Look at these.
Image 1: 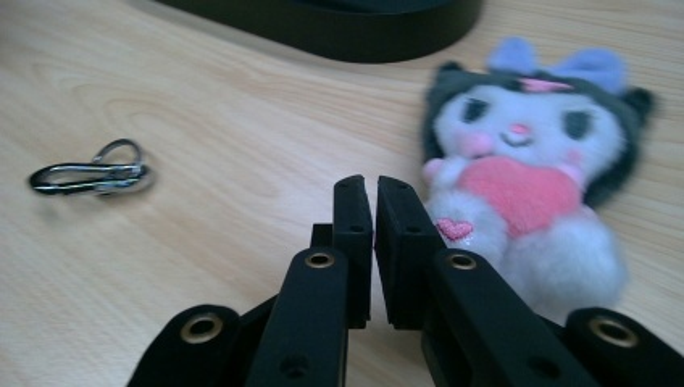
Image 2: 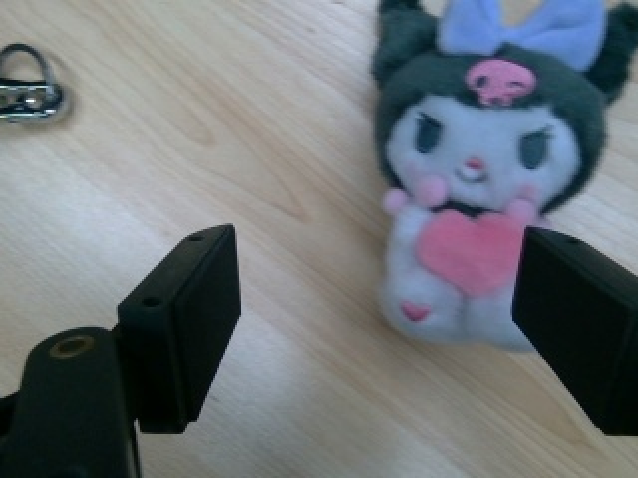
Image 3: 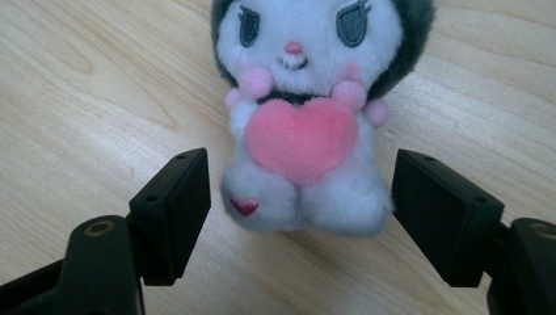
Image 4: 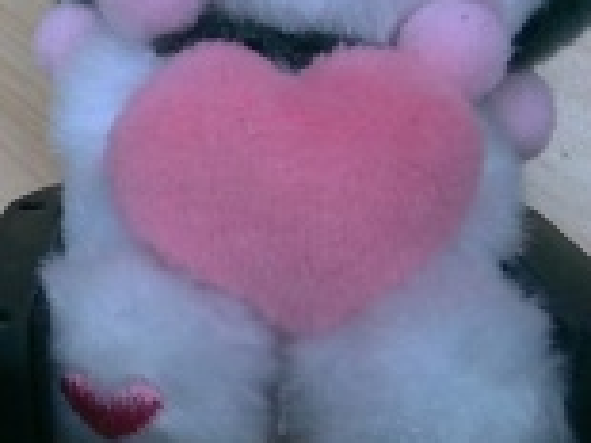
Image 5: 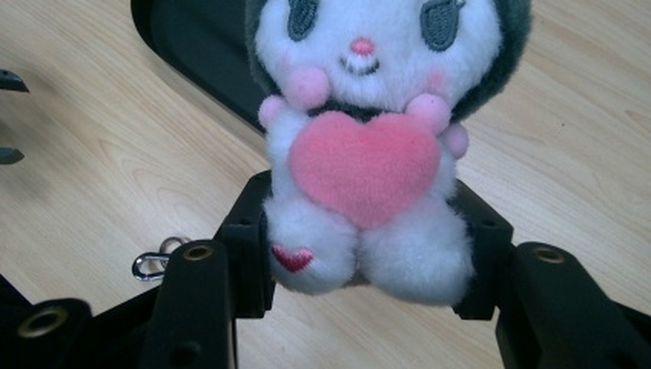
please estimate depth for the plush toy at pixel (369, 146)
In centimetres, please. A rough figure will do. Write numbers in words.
Six centimetres.

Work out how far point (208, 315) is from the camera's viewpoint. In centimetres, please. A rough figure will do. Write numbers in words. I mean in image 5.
Five centimetres.

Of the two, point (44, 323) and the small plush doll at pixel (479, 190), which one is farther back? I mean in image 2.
Point (44, 323).

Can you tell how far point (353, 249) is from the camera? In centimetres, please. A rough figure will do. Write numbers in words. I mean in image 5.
Six centimetres.

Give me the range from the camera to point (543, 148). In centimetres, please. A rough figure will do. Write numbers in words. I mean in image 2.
Twelve centimetres.

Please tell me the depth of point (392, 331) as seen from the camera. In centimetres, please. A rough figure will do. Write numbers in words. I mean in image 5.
Twenty-five centimetres.

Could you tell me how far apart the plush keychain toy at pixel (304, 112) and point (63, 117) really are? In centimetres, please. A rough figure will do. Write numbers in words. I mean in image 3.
Twelve centimetres.

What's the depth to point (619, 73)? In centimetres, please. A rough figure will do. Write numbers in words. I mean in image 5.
Twenty-eight centimetres.

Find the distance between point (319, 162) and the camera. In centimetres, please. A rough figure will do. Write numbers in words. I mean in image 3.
Eight centimetres.

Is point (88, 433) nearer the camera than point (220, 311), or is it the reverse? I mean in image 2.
Point (88, 433).

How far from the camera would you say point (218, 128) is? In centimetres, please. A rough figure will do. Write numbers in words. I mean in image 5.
Thirty centimetres.

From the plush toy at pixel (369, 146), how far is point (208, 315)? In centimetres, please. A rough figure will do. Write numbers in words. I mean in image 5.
Four centimetres.

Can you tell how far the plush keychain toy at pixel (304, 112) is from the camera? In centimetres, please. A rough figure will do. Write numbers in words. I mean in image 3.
Eight centimetres.

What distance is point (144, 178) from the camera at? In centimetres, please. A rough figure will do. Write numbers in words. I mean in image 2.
Eighteen centimetres.

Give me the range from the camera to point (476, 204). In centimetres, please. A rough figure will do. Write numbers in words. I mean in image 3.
Six centimetres.

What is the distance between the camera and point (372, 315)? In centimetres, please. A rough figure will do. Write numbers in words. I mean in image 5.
Twenty-six centimetres.

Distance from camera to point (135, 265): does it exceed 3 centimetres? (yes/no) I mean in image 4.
Yes.

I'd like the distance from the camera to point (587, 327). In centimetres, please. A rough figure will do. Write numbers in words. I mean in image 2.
Seven centimetres.

